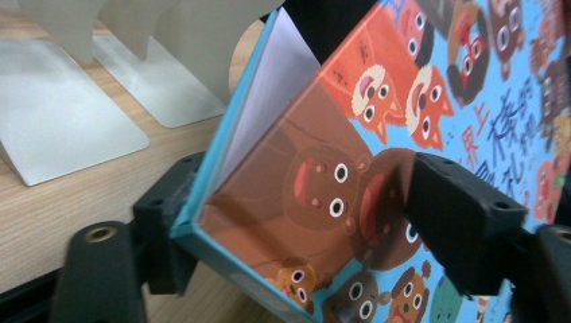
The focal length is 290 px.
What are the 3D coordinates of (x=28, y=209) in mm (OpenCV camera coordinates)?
(-138, 25, 156)

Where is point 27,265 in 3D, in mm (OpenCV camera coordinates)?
(-123, 50, 139)

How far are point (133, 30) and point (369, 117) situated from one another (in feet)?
0.791

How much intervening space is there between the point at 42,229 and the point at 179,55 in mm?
228

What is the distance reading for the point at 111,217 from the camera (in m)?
0.174

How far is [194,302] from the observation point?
159 millimetres

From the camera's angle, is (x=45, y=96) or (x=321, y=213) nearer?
(x=321, y=213)

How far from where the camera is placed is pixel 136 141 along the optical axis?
223mm

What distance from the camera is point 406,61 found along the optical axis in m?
0.115

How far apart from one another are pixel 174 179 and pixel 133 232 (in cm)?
1.6

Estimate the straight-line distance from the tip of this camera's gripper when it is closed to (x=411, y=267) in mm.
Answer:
62

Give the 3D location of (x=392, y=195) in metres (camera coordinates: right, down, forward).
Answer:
(0.037, 0.012, 0.102)

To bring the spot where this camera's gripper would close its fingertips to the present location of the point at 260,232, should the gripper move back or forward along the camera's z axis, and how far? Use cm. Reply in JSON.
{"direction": "back", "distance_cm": 2.8}

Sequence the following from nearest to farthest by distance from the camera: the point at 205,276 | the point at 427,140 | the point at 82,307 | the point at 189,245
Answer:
the point at 82,307, the point at 189,245, the point at 427,140, the point at 205,276

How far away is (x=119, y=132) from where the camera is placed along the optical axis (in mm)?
221

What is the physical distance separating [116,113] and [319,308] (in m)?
0.218

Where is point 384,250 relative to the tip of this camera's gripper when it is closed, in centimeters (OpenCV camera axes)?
(3.0, 2.8, 0.2)

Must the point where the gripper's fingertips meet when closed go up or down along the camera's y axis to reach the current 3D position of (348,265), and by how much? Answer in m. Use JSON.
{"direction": "down", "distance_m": 0.030}

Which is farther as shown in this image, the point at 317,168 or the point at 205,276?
the point at 205,276

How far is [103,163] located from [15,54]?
12.0 centimetres

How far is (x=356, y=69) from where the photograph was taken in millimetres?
90

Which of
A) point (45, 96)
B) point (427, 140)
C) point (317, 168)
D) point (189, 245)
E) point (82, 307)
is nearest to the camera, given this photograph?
point (82, 307)

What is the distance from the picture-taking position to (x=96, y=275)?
0.053 m

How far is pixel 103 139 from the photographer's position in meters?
0.209

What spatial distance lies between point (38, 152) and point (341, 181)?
0.189 metres

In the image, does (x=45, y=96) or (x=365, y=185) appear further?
(x=45, y=96)

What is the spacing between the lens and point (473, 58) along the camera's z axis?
14.5 centimetres
